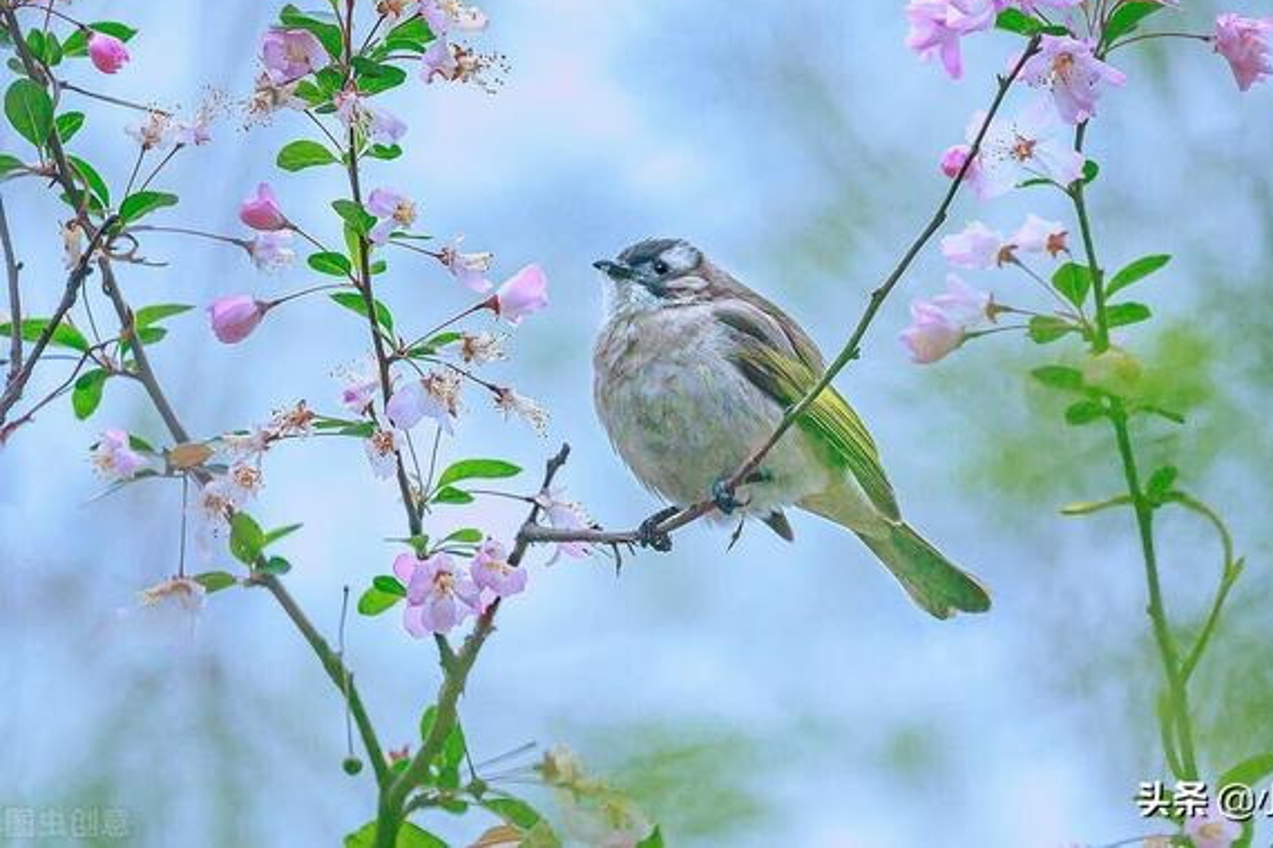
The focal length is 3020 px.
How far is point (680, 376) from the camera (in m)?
0.967
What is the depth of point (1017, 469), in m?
0.790
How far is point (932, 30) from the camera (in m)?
0.597
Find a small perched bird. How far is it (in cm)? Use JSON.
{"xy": [733, 400], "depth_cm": 95.8}
